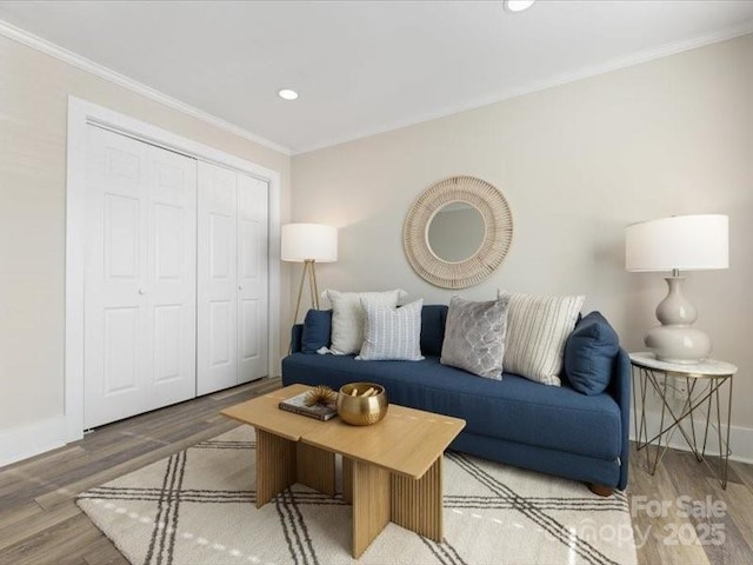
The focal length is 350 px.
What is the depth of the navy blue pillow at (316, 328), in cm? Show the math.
Edges: (317, 309), (315, 353)
True size: about 33.3 cm
Size in the image = sqrt((317 - 315)^2 + (353 - 309)^2) = 44 px
Depth = focal length * true size / size in the image = 350 * 33.3 / 44 = 264.9 cm
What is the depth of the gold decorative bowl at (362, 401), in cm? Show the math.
Edges: (336, 404), (388, 404)
True size: about 21.1 cm
Size in the image = 388 - 336 = 52 px
Depth = focal length * true size / size in the image = 350 * 21.1 / 52 = 142.0 cm
